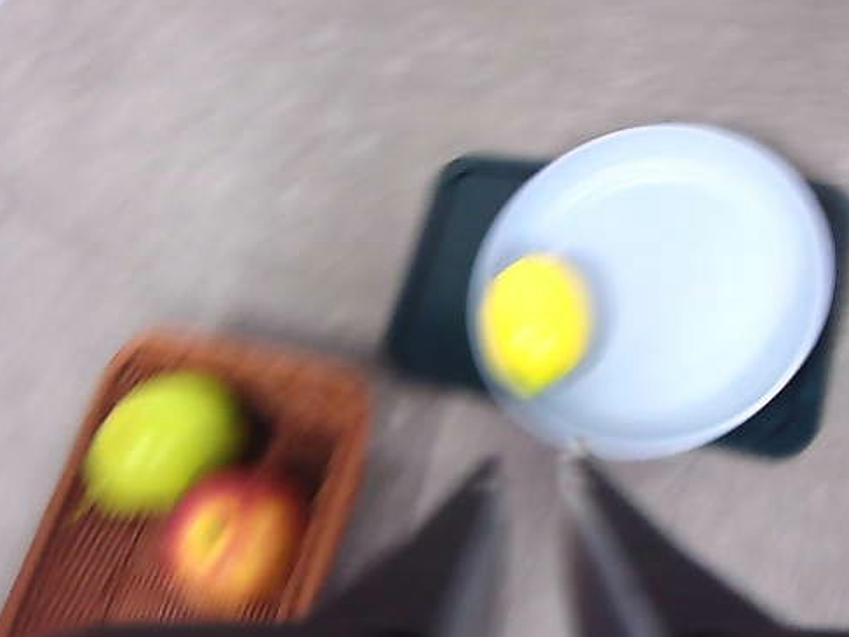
Would a 10 centimetres slot accommodate the lemon seen at (534, 307) widthwise?
A: No
B: Yes
B
Could you estimate how far the black tray is from the camera?
A: 28.2 centimetres
B: 150.3 centimetres
C: 86.1 centimetres
D: 49.3 centimetres
D
